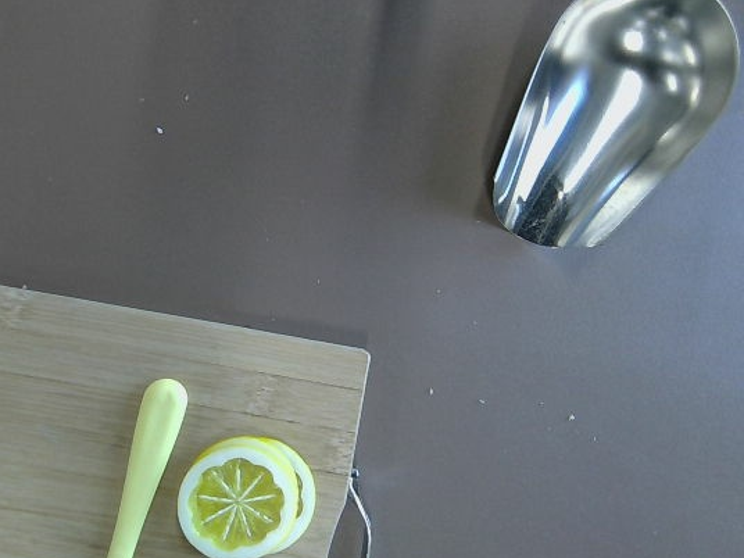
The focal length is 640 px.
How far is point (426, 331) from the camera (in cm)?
35.3
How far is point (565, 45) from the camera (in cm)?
33.3
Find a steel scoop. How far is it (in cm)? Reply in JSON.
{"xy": [630, 83], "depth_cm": 33.6}
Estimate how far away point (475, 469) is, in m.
0.352
